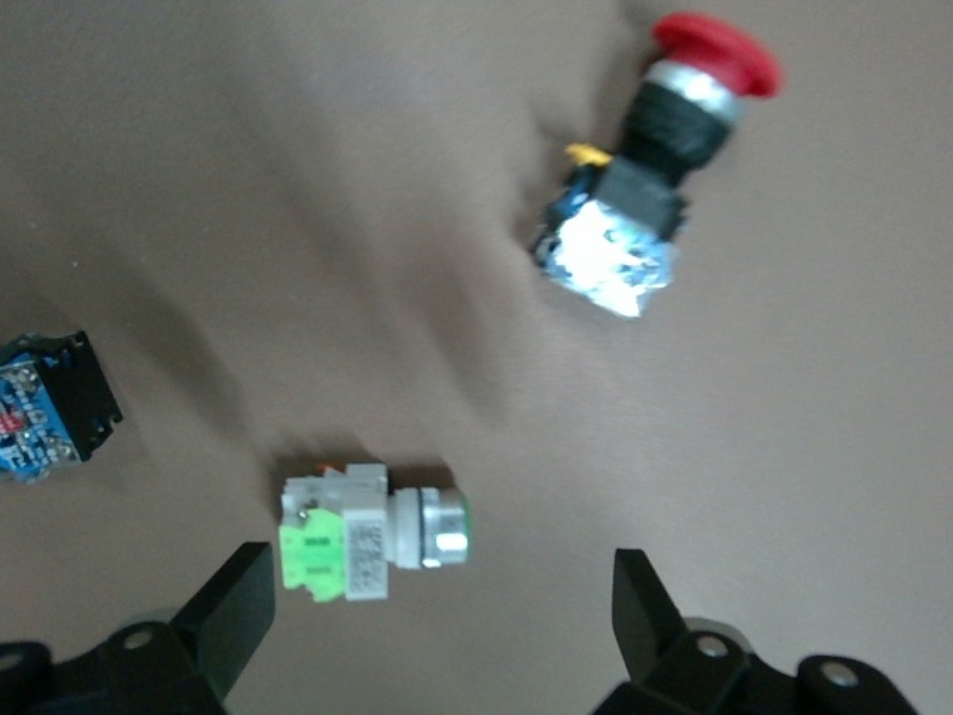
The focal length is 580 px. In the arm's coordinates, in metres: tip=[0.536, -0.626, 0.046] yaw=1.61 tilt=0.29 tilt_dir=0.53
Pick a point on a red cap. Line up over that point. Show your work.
Red cap: at (700, 40)
Spot straight below the gripper: (436, 519)
Error right in the picture ≈ 0.073 m
Error up in the picture ≈ 0.140 m
Picture right, in the arm's axes = (cos(yaw), sin(yaw)) = (cos(1.61), sin(1.61)) = (-0.039, 0.999)
Picture up, in the arm's axes = (-sin(yaw), cos(yaw)) = (-0.999, -0.039)
Move = error right × picture right + error up × picture up = 0.073 × (-0.039, 0.999) + 0.140 × (-0.999, -0.039) = (-0.143, 0.067) m
Goal = tip + move = (0.536, -0.626) + (-0.143, 0.067) = (0.393, -0.559) m
Length of the move = √((-0.143)² + 0.067²) = 0.158 m
Lined up before the move (within 0.02 m)? 0.158 ≥ 0.02, so no
